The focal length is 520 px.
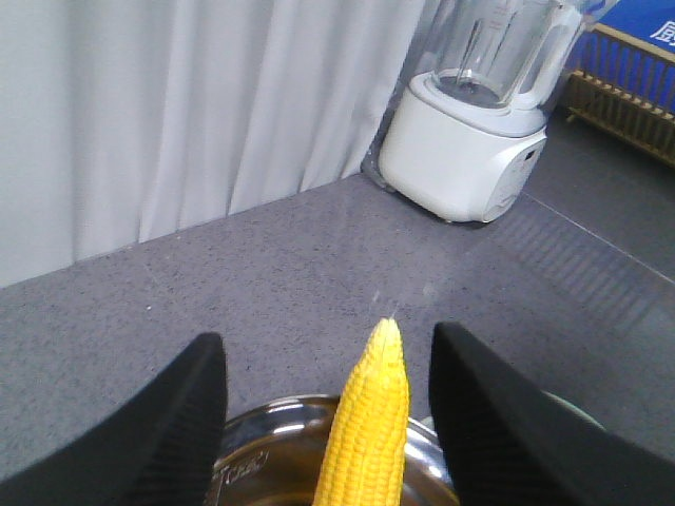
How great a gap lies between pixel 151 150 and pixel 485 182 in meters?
0.452

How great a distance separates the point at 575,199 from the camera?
1.010 meters

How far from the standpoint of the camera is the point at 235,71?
1.906 ft

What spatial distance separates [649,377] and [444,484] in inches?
17.84

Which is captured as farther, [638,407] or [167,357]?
[638,407]

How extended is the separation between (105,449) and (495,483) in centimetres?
5.9

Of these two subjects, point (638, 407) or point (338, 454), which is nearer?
point (338, 454)

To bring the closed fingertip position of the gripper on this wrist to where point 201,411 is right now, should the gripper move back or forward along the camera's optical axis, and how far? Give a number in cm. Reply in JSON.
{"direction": "back", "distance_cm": 2.1}

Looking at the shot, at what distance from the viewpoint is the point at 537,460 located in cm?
6.9

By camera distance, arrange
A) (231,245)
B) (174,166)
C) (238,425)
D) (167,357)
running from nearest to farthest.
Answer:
(238,425) → (167,357) → (174,166) → (231,245)

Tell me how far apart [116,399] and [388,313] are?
0.312m

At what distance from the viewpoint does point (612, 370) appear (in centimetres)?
64.6

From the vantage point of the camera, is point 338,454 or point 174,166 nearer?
point 338,454

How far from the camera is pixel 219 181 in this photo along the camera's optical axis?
26.38 inches

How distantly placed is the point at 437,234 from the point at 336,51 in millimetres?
308

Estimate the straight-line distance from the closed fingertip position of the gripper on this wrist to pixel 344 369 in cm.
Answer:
43.9

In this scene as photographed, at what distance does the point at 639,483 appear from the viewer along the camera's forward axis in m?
0.061

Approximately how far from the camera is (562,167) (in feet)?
3.671

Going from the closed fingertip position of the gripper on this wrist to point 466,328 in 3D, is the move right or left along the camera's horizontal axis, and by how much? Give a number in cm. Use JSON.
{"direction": "right", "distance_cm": 17.2}

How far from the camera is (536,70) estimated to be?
0.767m

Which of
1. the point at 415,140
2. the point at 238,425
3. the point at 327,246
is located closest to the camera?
the point at 238,425

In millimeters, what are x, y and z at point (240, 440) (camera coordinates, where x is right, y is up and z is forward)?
(-49, -120, 303)

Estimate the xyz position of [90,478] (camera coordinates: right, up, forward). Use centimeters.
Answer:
(-2.9, -3.1, 6.6)

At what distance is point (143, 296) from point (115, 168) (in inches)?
5.44

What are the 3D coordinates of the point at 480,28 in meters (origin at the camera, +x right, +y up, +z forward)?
(0.220, 0.289, 0.755)

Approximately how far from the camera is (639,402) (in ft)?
2.002

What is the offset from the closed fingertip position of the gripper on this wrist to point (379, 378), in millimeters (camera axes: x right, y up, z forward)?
(27, -47, 152)
